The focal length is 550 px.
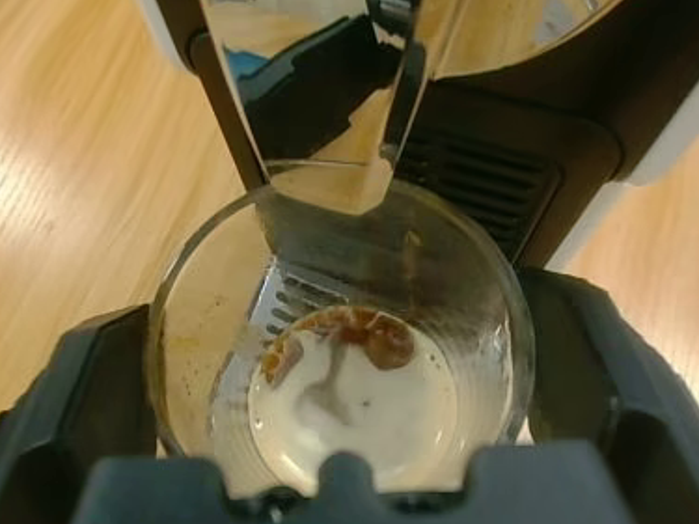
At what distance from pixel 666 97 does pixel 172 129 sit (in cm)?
21.8

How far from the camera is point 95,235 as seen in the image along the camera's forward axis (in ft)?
0.783

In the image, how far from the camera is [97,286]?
0.228 metres

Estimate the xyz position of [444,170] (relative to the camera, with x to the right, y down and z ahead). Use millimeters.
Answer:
(20, -19, 122)

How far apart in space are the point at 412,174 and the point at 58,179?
19.3 cm

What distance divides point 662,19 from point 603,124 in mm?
21

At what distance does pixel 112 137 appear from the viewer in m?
0.261

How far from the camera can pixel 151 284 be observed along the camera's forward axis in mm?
228

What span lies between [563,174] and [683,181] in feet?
0.534

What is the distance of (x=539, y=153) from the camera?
0.109 metres

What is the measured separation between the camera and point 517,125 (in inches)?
4.11

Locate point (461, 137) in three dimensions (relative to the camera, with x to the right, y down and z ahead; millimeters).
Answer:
(21, -24, 112)

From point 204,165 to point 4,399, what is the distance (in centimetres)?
12.8

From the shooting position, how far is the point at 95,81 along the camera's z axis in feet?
0.905

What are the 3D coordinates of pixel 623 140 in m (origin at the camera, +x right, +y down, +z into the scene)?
(0.047, -0.020, 0.100)

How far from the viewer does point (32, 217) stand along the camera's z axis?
0.244 metres

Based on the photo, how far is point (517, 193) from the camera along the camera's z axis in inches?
4.74
